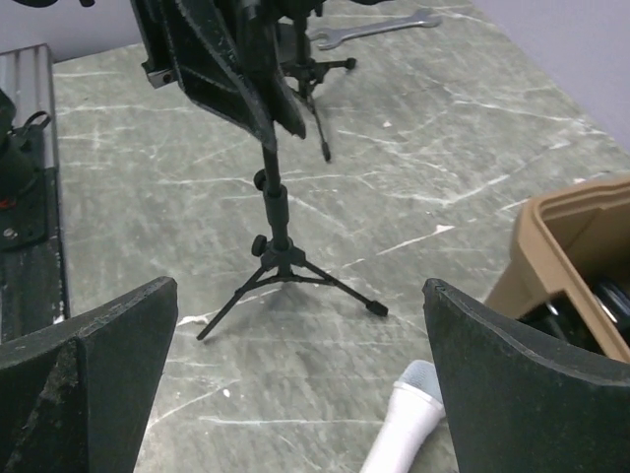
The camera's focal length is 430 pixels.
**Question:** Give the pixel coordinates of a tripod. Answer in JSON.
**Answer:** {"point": [279, 251]}

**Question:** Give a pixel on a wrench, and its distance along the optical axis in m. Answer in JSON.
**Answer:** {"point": [382, 25], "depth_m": 0.708}

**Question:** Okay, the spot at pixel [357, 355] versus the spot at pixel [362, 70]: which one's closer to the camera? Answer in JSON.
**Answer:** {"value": "spot at pixel [357, 355]"}

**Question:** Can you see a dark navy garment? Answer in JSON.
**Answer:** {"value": false}

